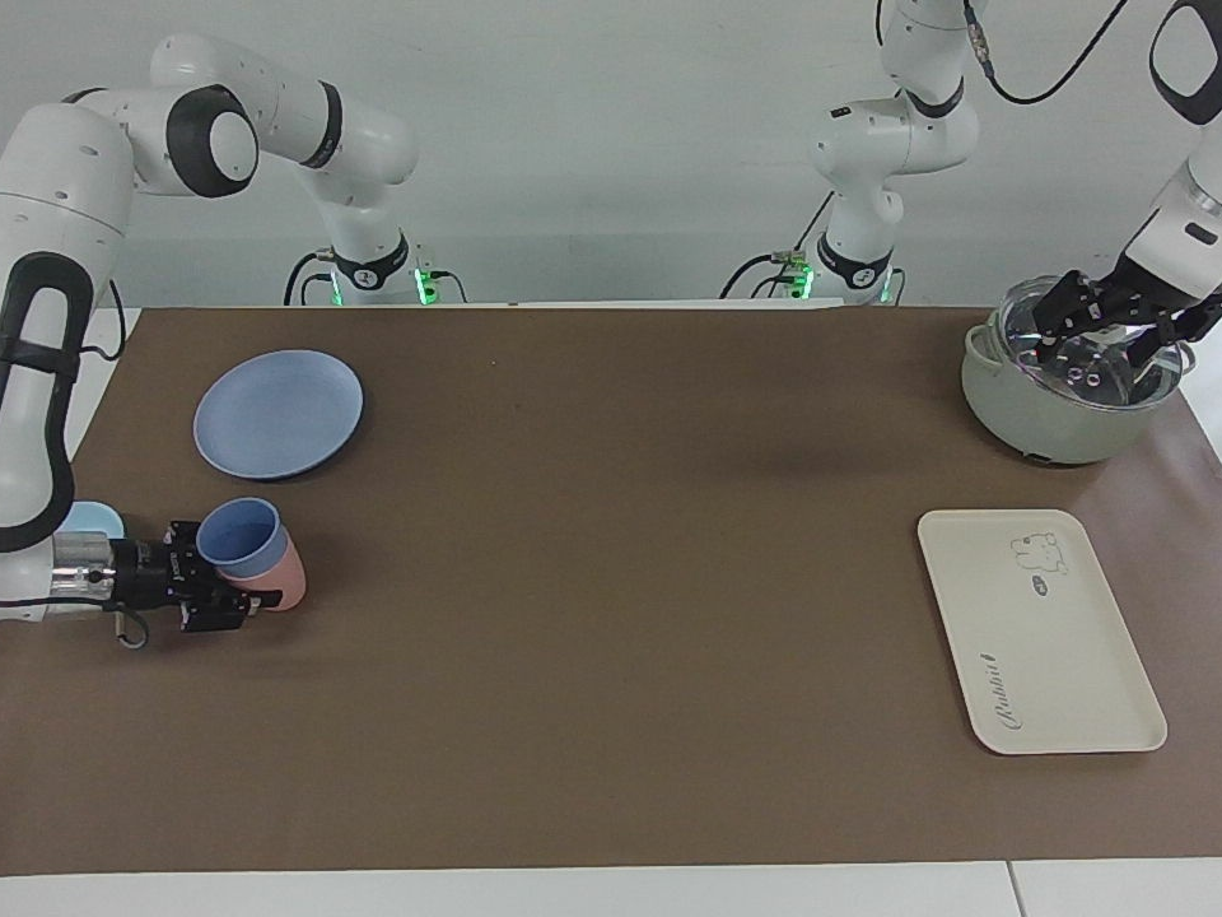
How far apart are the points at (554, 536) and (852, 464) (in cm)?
42.2
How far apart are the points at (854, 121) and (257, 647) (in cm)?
104.6
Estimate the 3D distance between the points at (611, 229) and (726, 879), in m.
1.485
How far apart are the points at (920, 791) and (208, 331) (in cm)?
116.4
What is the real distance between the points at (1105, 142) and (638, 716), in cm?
170.5
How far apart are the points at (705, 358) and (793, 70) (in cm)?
77.4
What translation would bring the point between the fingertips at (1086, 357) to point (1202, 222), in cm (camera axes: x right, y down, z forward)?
-3.3, -7.2, -19.5
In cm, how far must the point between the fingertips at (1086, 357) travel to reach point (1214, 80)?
27.7
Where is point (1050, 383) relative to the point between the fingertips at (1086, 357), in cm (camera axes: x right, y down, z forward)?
10.8, 0.1, 25.8
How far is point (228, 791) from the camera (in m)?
0.821
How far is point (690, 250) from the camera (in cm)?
194.7
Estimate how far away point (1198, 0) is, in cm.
54.5
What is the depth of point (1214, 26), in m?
0.532
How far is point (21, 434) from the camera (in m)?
0.646
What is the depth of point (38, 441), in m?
0.657
